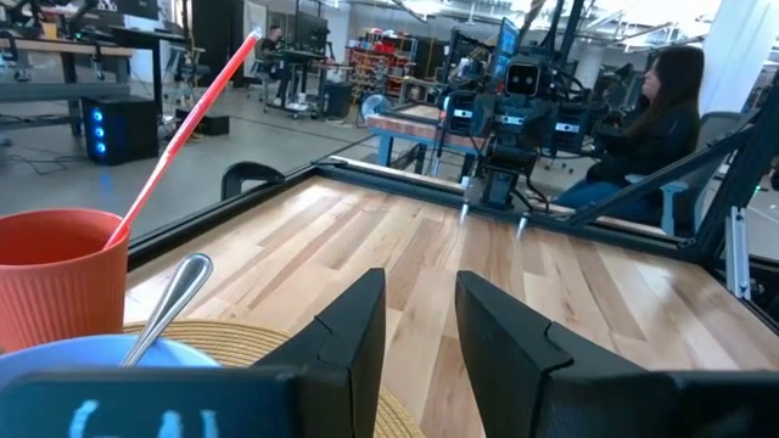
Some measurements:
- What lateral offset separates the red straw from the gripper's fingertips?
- 0.143 meters left
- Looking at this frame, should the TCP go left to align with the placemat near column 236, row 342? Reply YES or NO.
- YES
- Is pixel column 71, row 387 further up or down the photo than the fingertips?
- Down
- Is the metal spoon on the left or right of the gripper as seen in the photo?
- Left
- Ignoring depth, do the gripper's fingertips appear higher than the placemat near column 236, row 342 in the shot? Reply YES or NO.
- YES
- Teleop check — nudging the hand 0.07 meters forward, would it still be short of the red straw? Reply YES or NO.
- YES
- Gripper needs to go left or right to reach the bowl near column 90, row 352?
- Left
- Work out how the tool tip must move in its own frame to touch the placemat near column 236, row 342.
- 0.142 meters left; 0.152 meters down; 0.180 meters forward
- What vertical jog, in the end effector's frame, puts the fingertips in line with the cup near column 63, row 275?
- 0.046 meters down
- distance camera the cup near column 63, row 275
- 0.217 meters
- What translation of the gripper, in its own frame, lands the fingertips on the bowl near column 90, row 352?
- 0.170 meters left; 0.079 meters down; 0.074 meters forward
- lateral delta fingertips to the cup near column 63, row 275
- 0.194 meters left
